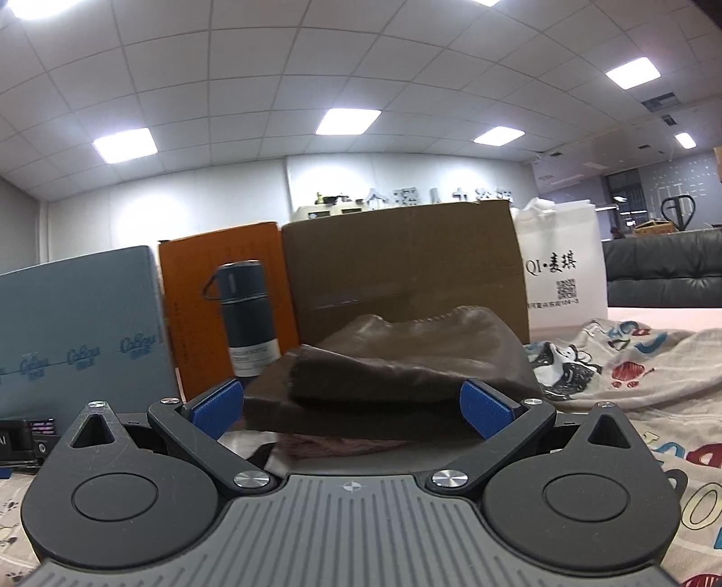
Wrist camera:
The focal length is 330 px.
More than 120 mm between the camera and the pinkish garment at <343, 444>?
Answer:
Yes
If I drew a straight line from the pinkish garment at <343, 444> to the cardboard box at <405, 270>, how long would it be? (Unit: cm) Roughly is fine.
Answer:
33 cm
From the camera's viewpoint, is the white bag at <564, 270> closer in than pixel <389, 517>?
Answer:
No
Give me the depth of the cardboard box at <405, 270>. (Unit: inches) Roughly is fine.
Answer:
20 in
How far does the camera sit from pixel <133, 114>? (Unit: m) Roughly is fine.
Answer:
2.13 m
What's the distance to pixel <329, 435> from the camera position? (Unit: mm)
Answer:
227 mm
